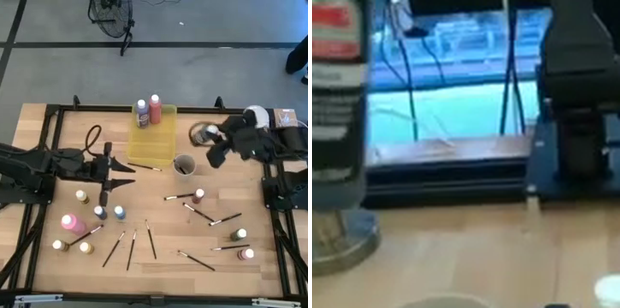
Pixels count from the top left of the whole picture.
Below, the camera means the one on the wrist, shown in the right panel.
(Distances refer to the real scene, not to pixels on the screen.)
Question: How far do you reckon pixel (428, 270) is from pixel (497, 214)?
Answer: Approximately 0.108 m

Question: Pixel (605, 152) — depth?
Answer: Approximately 0.659 m

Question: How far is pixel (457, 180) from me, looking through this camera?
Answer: Approximately 0.728 m

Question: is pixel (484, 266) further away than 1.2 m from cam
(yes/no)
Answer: No

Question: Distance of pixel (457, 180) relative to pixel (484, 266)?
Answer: Approximately 0.170 m

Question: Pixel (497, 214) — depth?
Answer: Approximately 0.660 m

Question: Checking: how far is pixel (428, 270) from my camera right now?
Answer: Approximately 0.589 m

